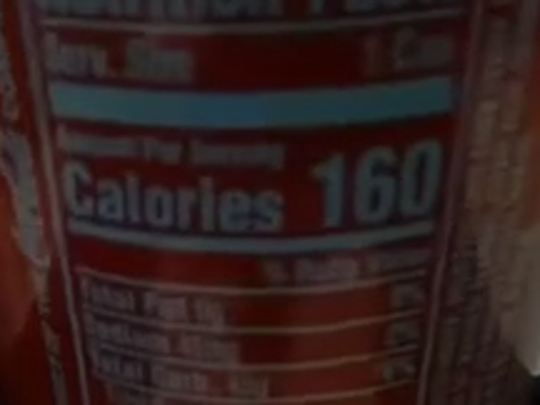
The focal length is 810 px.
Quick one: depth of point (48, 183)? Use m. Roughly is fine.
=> 0.06
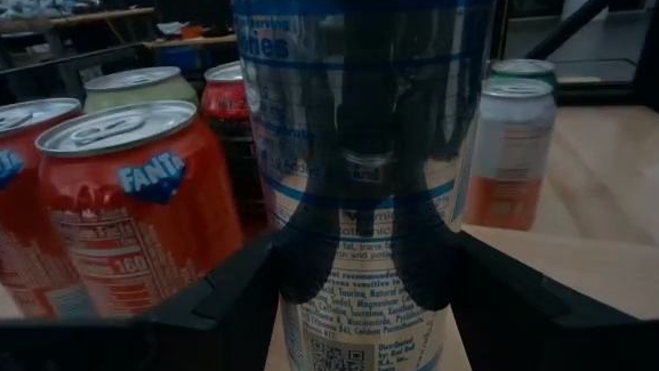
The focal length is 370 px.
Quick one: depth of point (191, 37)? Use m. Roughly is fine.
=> 2.76
